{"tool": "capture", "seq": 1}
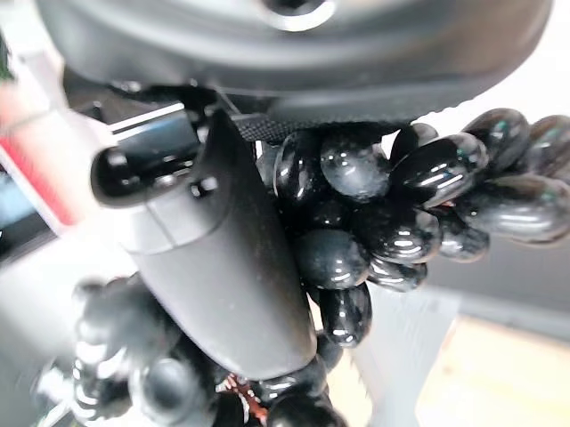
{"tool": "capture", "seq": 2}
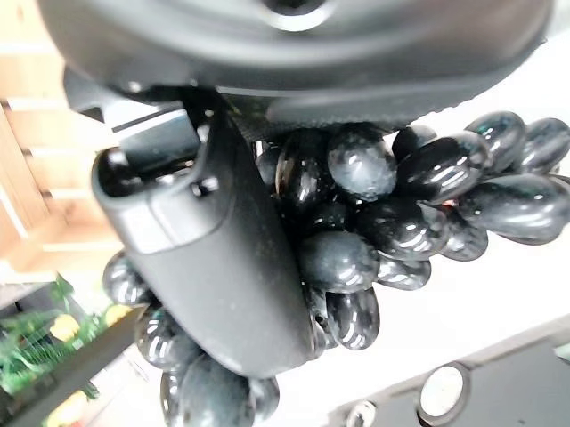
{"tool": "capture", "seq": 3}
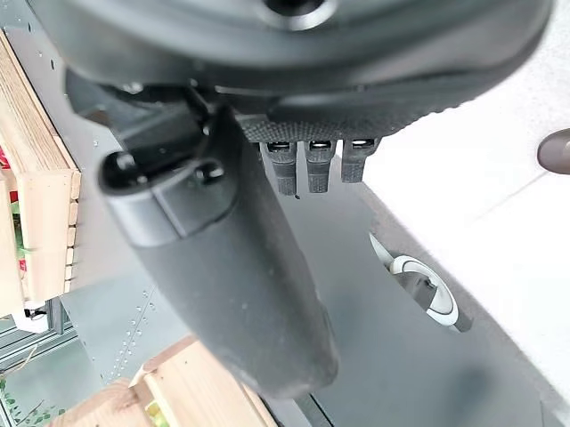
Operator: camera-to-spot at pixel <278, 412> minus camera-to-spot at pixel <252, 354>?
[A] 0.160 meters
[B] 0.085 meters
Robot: [A]
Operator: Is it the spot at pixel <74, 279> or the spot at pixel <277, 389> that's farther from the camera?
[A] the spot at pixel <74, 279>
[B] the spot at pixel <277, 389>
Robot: [A]
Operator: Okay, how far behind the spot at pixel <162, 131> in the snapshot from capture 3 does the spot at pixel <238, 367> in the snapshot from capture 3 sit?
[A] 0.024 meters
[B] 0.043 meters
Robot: [A]
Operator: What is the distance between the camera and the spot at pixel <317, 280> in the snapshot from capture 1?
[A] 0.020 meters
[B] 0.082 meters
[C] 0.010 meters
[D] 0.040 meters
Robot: [B]
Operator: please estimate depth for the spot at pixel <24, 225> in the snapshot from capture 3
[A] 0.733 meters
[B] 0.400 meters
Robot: [B]
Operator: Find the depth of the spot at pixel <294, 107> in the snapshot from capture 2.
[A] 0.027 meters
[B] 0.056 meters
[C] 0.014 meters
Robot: [B]
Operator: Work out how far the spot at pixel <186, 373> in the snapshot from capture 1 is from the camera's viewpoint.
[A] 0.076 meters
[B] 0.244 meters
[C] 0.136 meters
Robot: [A]
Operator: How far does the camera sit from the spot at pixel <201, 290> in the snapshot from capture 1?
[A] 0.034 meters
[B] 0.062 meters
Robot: [B]
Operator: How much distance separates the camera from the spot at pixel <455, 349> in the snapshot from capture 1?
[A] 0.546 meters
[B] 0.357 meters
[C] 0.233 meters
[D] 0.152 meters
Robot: [B]
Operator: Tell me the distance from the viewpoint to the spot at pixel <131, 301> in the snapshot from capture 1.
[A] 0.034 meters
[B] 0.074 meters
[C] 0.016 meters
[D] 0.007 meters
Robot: [B]
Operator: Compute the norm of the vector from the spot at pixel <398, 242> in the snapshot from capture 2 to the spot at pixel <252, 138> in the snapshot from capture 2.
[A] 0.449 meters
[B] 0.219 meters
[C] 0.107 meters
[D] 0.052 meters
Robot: [D]
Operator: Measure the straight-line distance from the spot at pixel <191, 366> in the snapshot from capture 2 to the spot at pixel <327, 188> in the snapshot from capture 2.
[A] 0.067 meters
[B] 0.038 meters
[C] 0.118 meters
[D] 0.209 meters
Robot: [A]
